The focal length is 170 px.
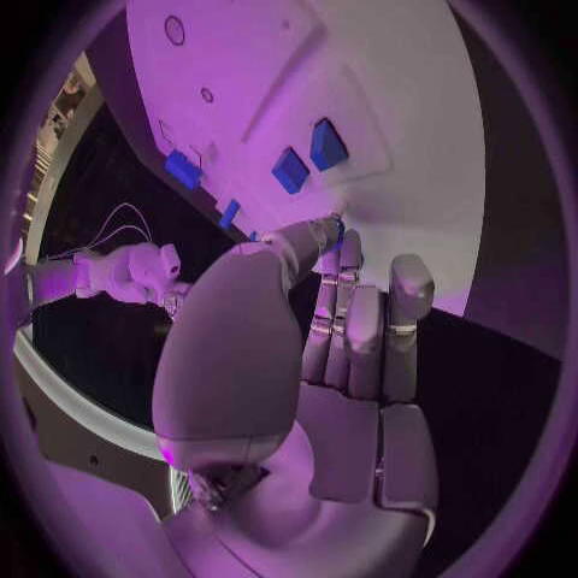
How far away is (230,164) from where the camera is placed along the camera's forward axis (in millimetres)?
164

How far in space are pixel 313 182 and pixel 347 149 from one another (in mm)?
41

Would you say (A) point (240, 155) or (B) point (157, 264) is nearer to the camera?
(A) point (240, 155)

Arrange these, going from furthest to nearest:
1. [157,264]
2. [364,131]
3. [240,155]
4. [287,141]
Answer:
[157,264] > [240,155] > [287,141] > [364,131]

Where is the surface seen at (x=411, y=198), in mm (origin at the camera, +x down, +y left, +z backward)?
(-46, -76, -79)

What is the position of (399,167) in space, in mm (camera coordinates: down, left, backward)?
(-55, -62, -70)

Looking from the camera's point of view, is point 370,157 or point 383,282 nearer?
point 370,157

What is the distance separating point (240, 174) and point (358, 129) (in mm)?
151

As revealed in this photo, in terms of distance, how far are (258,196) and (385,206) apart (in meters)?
0.155

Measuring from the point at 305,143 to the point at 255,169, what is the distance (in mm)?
78

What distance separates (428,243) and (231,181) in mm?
233

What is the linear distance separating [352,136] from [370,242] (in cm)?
9.1

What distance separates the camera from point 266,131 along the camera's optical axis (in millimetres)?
96

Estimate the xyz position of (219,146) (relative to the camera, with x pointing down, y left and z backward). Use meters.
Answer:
(-0.126, 0.077, -0.142)

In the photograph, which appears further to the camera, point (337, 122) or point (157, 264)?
point (157, 264)

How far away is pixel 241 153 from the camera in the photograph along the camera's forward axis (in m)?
0.136

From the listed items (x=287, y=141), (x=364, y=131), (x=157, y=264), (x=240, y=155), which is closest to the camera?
(x=364, y=131)

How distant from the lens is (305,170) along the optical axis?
105 mm

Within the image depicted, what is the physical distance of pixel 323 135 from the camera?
0.223ft

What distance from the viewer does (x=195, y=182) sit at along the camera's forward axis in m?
0.217

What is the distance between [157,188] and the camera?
446 mm

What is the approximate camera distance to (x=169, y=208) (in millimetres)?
496

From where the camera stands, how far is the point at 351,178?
9.3 cm
